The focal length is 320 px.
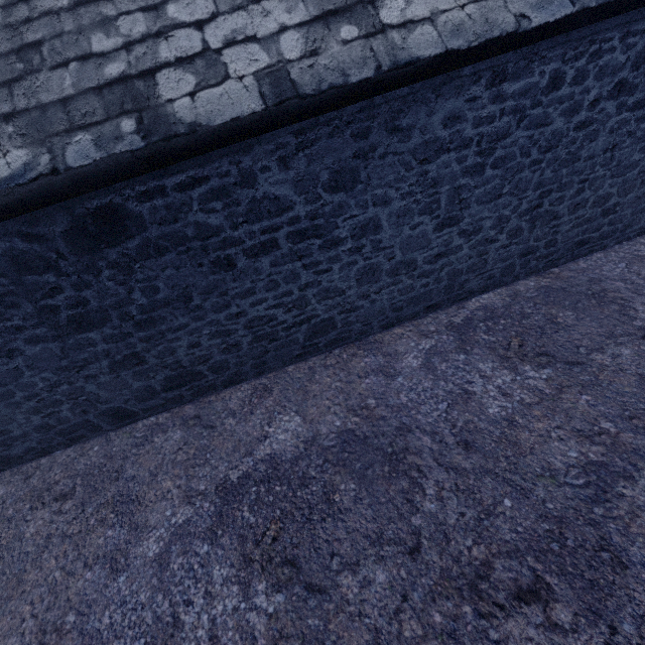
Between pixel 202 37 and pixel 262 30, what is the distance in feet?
1.63

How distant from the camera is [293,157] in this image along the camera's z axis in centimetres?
294

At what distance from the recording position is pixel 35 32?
8.66ft

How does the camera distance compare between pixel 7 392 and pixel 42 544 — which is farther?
pixel 7 392

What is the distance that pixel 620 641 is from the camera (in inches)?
78.1

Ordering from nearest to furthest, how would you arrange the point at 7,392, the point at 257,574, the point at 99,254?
the point at 257,574, the point at 99,254, the point at 7,392

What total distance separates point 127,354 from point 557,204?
17.9 ft

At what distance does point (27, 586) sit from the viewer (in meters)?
3.09

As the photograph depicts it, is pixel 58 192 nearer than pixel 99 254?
Yes

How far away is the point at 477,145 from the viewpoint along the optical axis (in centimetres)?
330

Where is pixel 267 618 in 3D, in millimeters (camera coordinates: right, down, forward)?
(-422, 2271, 2477)

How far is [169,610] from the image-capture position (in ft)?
8.76

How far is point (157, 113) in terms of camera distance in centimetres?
252

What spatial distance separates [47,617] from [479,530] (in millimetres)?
3804

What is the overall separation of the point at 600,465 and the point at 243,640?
3.16m

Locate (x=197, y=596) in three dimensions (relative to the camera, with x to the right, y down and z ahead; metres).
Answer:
(-1.05, 2.29, 2.70)

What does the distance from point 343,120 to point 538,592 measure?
3945 millimetres

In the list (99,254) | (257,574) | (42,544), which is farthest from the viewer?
(42,544)

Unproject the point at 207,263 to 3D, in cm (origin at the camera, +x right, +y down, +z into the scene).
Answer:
(-119, -61, 332)

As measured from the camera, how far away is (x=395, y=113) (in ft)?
9.64

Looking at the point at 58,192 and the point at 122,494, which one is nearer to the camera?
the point at 58,192

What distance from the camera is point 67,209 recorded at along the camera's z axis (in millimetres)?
2750

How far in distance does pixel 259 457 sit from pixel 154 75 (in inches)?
143
